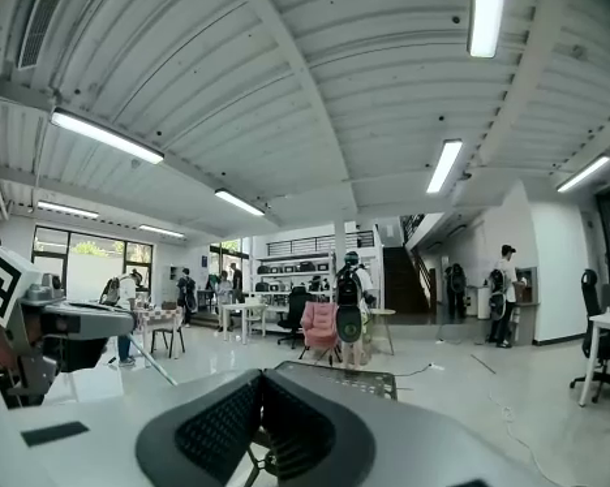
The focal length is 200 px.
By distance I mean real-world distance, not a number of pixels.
> Measure the spot at (282,159) to the spot at (171,211), straight line.
Around 2.86 meters.
> How far is the spot at (174,225) to the spot at (443,357)?
Approximately 6.06 meters.
> At what distance from the camera does the spot at (171,211) appear?
It's about 3.77 meters away.
> For this image, determine the depth of the spot at (196,244).
About 4.94 meters from the camera.
> The spot at (174,225) is how far from the camera?
The camera is 4.26 meters from the spot at (174,225).
> What depth does the camera see the spot at (282,159) at?
Around 2.66 meters.
> How do the spot at (141,305) and the spot at (443,357) compare, which is closer to the camera?
The spot at (141,305), I think.
